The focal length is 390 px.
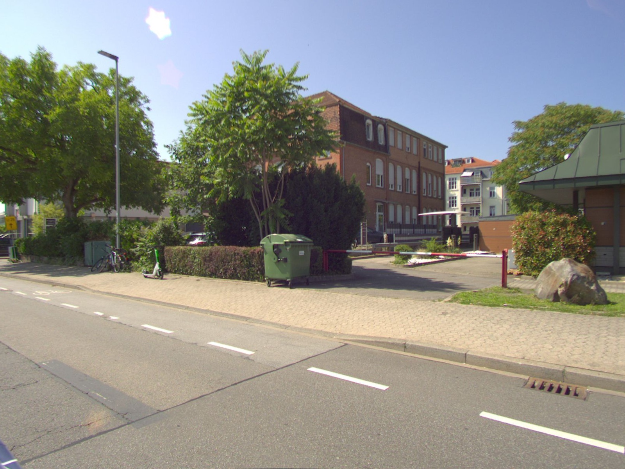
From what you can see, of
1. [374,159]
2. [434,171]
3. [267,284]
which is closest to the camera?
[267,284]

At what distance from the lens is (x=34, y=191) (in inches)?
775

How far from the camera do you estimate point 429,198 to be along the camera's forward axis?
165 ft

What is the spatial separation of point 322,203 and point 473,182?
70.5 metres

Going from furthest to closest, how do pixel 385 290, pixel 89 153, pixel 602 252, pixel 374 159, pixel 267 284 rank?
pixel 374 159 → pixel 89 153 → pixel 602 252 → pixel 267 284 → pixel 385 290

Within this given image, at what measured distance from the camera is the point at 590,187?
14.7 meters

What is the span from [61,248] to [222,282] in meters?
13.3

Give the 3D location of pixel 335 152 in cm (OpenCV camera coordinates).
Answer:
(78, -276, 1364)

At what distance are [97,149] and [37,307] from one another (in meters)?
12.2

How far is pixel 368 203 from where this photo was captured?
1428 cm

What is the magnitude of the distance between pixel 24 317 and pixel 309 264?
6.89 metres

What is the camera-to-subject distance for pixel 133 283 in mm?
13072

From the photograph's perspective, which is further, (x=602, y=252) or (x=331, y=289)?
(x=602, y=252)

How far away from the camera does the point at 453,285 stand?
1264 centimetres

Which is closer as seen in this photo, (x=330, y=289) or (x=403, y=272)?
(x=330, y=289)

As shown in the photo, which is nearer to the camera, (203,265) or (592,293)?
(592,293)

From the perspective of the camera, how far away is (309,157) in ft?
45.4

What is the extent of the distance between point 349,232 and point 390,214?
94.8 feet

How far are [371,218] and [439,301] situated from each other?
6.52 m

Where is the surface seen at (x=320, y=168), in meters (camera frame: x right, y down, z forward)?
(0.28, -2.21, 13.50)

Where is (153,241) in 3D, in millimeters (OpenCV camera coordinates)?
(-6297, 284, 15062)

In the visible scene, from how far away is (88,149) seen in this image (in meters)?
18.6

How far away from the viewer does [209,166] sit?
12.0 meters
